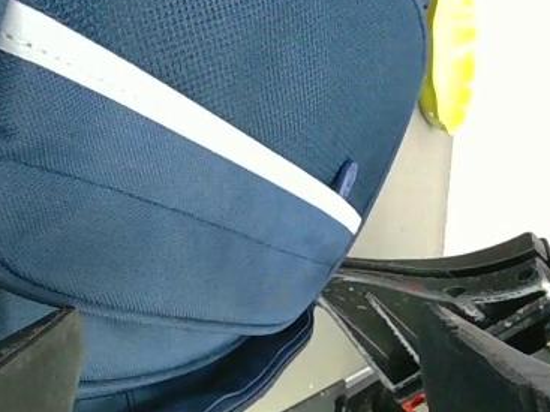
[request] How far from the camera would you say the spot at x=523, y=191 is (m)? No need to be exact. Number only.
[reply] 0.80
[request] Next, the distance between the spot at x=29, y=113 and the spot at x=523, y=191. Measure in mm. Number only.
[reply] 777
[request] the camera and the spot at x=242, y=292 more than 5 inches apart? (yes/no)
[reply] yes
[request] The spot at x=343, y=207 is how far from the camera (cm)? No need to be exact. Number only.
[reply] 26
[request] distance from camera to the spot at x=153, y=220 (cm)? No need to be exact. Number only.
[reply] 16
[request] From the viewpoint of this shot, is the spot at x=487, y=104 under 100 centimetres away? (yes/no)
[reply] yes
